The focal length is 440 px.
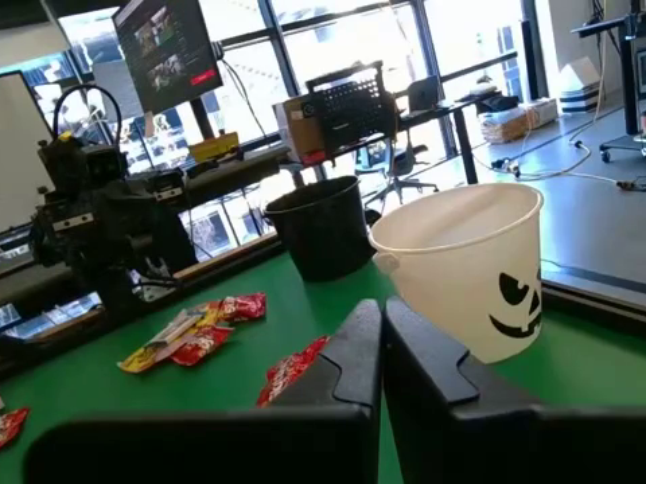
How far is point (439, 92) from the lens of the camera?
10.533 ft

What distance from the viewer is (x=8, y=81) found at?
2.563 meters

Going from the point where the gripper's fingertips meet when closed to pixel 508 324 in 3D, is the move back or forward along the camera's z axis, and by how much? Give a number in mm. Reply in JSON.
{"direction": "forward", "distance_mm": 233}

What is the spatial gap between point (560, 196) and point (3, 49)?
13.155 feet

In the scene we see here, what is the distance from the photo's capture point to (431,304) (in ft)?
1.130

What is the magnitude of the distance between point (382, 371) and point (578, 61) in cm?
569.0

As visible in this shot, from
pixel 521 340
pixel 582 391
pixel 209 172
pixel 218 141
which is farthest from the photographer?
pixel 218 141

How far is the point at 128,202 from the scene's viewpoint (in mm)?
528

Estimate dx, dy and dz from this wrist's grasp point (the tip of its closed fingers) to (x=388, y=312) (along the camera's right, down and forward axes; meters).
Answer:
(-0.001, -0.004, -0.014)

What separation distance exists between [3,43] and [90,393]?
3.491 meters

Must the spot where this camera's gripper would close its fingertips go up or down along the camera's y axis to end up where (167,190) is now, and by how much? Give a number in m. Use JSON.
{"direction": "up", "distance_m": 0.092}

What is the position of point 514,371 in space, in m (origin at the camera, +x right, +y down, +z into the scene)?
(0.151, 0.102, 0.337)

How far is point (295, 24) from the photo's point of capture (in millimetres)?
3801

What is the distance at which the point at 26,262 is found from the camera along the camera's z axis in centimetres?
110.1

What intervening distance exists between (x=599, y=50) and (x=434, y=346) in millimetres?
5834

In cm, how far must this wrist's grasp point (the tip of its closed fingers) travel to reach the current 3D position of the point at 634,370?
28.9

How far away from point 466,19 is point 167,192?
186.10 inches

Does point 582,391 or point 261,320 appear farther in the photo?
point 261,320

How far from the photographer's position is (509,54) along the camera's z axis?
4.696 meters

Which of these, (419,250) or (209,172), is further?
(209,172)

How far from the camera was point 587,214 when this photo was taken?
2.664 m

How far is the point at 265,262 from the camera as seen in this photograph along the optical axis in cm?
79.1

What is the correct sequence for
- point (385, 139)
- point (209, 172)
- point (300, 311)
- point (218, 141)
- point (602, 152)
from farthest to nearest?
1. point (602, 152)
2. point (385, 139)
3. point (218, 141)
4. point (209, 172)
5. point (300, 311)

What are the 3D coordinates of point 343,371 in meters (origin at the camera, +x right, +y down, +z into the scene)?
(0.003, 0.020, 0.067)

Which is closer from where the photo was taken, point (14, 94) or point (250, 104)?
point (14, 94)

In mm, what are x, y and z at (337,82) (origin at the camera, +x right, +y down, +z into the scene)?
(87, -951, 2612)

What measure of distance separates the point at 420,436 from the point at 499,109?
5027mm
